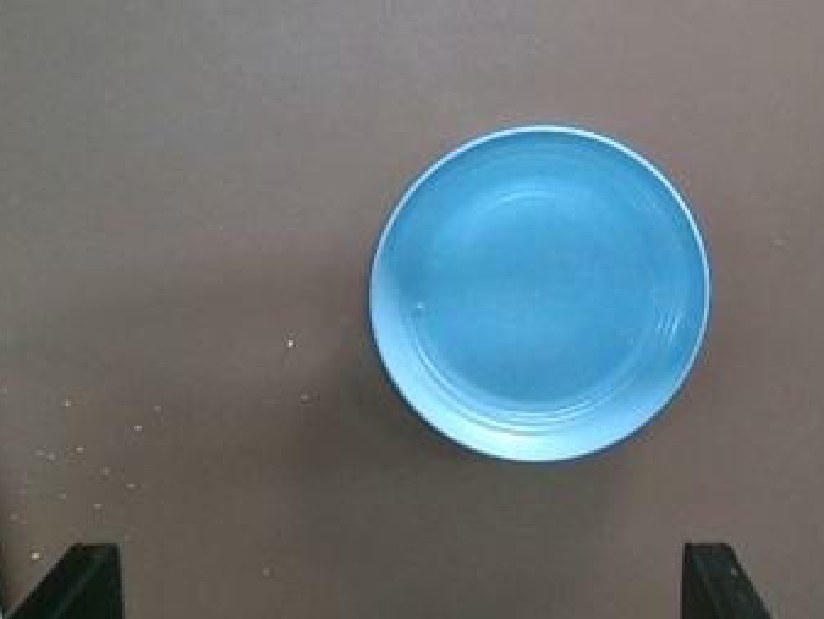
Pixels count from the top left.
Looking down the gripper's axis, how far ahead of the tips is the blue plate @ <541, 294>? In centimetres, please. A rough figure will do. roughly 40 cm
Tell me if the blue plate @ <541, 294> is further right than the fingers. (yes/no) yes
